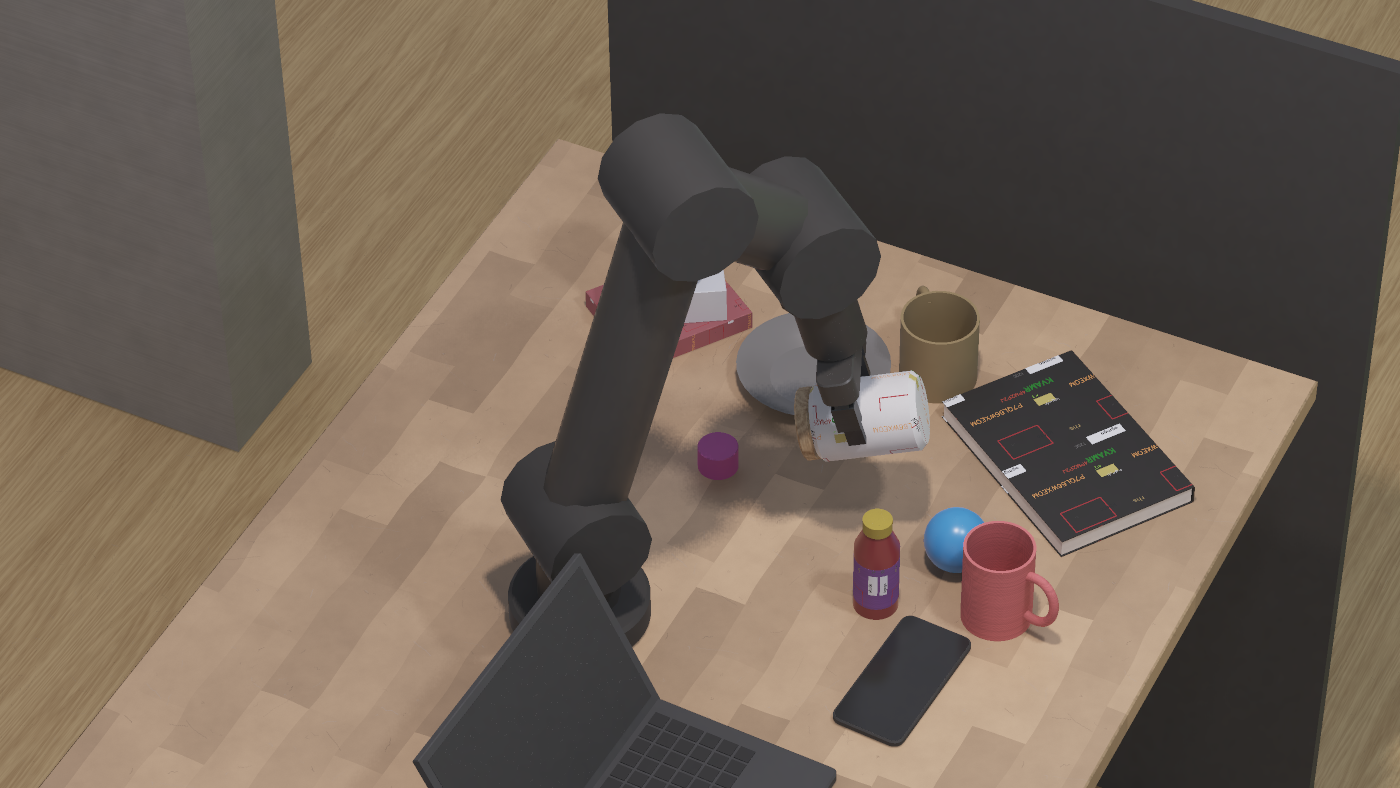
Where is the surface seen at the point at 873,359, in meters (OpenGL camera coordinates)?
(0.185, 0.037, -4.544)

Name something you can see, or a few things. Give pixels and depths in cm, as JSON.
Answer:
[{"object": "ball", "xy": [949, 537], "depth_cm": 429.1}, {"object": "phone", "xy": [902, 681], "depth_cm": 421.8}]

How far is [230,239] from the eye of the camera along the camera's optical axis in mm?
5586

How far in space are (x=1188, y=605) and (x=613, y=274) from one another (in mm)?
719

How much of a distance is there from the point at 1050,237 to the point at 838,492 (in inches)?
20.61

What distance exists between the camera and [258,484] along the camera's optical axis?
5.77m

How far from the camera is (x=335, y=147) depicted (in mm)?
6271

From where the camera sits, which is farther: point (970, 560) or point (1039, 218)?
point (1039, 218)

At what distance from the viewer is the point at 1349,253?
15.082 feet

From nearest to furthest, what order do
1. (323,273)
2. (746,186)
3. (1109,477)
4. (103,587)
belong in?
(746,186) → (1109,477) → (103,587) → (323,273)

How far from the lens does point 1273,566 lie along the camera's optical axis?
496.2 centimetres

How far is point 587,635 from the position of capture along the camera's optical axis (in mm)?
4120

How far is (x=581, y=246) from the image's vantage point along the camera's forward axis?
4700 mm

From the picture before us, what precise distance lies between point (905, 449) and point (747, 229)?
411 mm

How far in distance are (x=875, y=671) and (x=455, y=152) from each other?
219.3cm

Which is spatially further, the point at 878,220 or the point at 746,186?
the point at 878,220

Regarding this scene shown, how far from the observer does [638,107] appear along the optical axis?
195.22 inches

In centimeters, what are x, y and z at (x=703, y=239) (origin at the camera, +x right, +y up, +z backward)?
(0.3, 14.3, -394.6)
